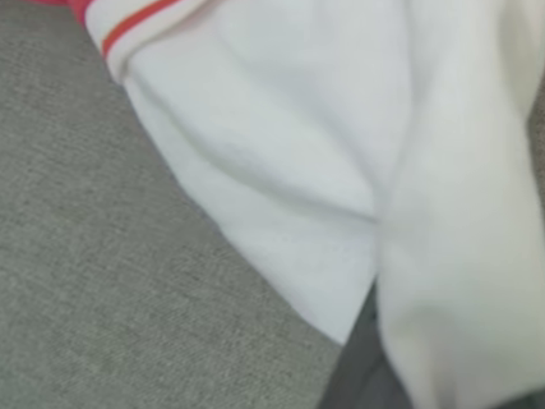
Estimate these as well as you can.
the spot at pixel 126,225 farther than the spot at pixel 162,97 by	0.044m
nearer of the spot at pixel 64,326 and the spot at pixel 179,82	the spot at pixel 179,82
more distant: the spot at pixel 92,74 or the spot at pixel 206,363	the spot at pixel 92,74
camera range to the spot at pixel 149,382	0.164m
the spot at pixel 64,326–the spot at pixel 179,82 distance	0.079m
